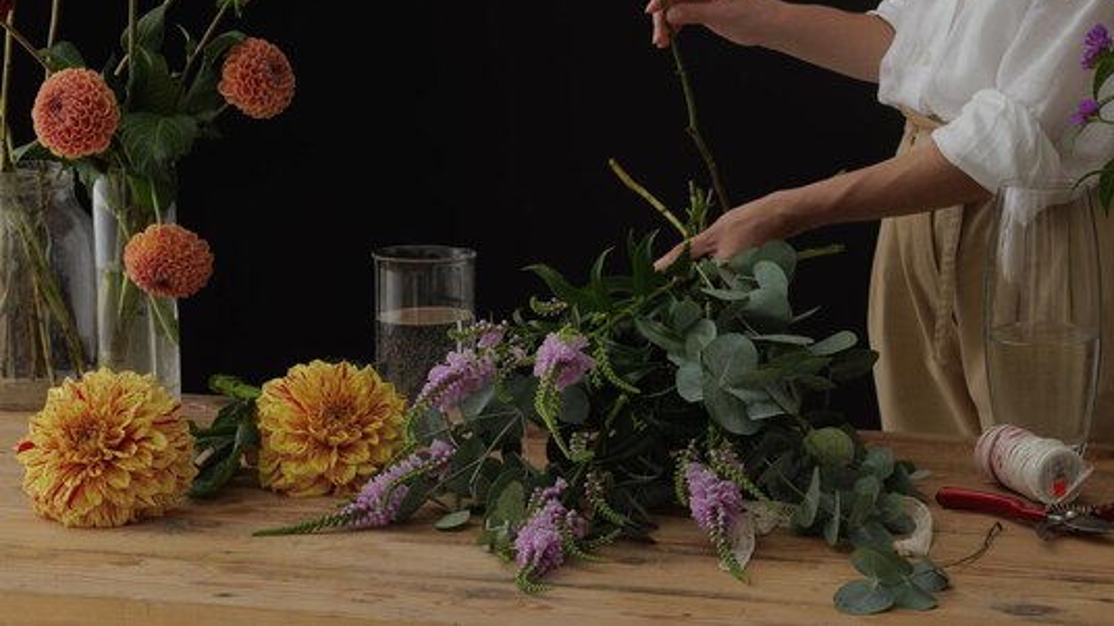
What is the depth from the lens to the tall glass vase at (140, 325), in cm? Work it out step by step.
Edge pixels: (113, 175), (121, 369)
Physical size across the line of sight ~ 19.3 cm
Apparent size = sqrt((121 - 113)**2 + (369 - 175)**2) = 194 px
Focal length ~ 2880 px
Distance = focal length * physical size / apparent size = 2880 * 19.3 / 194 = 286.5 cm
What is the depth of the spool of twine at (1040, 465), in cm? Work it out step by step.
Edge pixels: (976, 441), (1082, 486)
Physical size across the line of sight ~ 10.1 cm
Apparent size = sqrt((1082 - 976)**2 + (486 - 441)**2) = 115 px
Distance = focal length * physical size / apparent size = 2880 * 10.1 / 115 = 252.9 cm
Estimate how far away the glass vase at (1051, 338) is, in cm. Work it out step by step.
Edge pixels: (1084, 194), (1076, 451)
Physical size across the line of sight ~ 22.9 cm
Apparent size = sqrt((1084 - 1076)**2 + (451 - 194)**2) = 257 px
Distance = focal length * physical size / apparent size = 2880 * 22.9 / 257 = 256.6 cm
